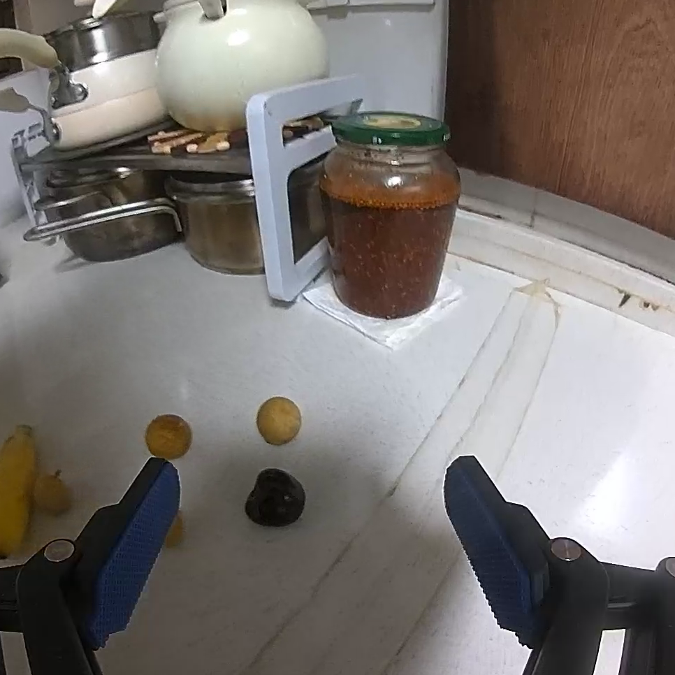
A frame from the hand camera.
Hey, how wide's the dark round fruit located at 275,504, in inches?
1 in.
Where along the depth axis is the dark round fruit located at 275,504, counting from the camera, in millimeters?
199 mm.
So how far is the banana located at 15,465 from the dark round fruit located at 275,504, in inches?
6 in.
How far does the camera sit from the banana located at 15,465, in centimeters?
21 cm.
